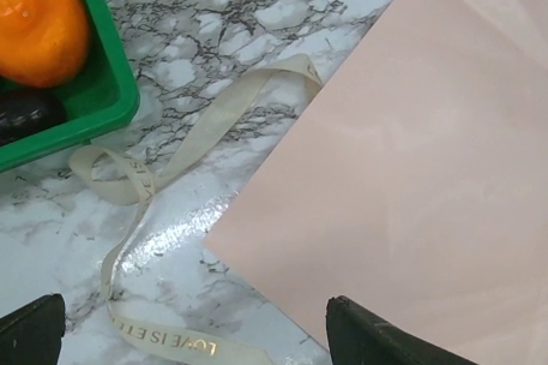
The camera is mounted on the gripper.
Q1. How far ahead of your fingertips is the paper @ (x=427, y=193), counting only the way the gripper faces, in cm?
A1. 17.5 centimetres

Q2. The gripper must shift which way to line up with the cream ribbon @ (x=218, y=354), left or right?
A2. Right

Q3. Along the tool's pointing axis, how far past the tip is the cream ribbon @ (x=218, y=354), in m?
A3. 0.084 metres

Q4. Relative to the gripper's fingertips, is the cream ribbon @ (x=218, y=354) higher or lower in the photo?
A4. Lower

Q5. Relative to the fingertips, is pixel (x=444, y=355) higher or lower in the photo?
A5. Lower

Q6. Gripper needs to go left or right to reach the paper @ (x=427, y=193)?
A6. Right

